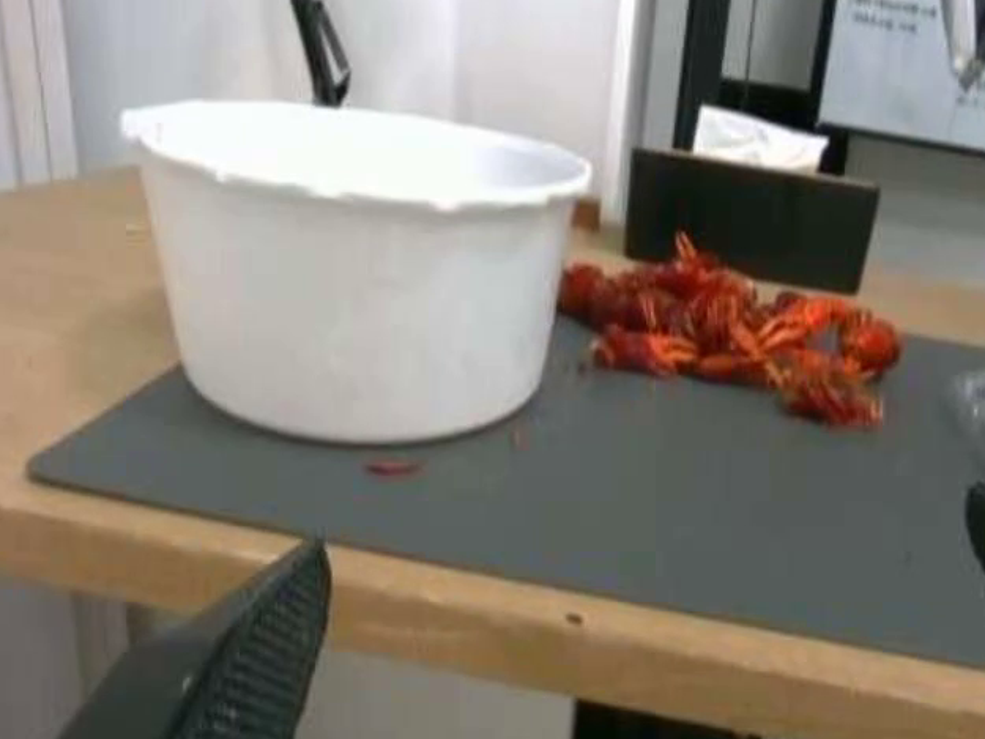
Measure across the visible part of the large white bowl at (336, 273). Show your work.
Physical size ~ 17.5 cm
Opposite edges: (159, 252), (553, 300)
Size in the image = sqrt((553 - 159)**2 + (300 - 252)**2) = 397 px
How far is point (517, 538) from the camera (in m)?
0.299
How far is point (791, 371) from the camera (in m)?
0.480
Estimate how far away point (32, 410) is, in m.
0.337
